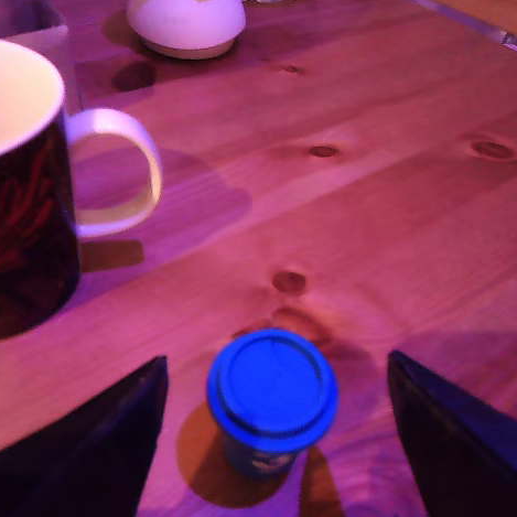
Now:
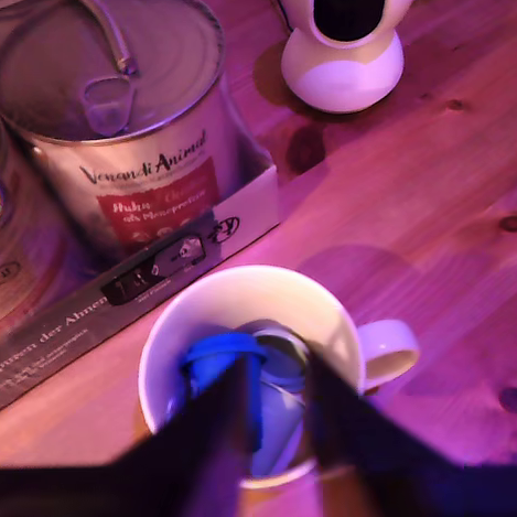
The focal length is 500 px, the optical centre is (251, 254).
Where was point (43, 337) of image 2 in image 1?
out of view
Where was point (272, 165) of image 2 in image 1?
[64, 27]
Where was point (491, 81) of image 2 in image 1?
[327, 58]
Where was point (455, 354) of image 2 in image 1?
[236, 240]
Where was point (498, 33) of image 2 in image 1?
[342, 32]
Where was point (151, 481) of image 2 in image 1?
on the gripper
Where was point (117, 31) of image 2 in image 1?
out of view
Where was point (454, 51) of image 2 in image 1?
[300, 36]
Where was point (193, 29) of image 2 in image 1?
out of view
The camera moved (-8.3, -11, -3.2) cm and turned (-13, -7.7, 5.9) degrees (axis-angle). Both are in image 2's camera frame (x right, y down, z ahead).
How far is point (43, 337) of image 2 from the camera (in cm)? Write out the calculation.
Same point in image 1: out of view, so can't triangulate
Depth by eye ~ 23.3 cm
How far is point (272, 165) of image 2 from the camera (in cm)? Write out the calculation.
Same point in image 1: (64, 27)
Lens distortion: small
Corrected for the turn = (64, 27) rotated by (13, 7.7, -5.9) degrees = (88, -93)
Disparity in y = -93 - 165 = -258 px
Pixels from centre = -93 - 254 = -347 px
Depth = (focal length * move down - pixels from centre * move ahead) / disparity = (500 * (-11) - (-347) * (-3.2)) / (-258) = (-5500 - 1110.4) / (-258) = -6610.4 / (-258) = 25.6 cm
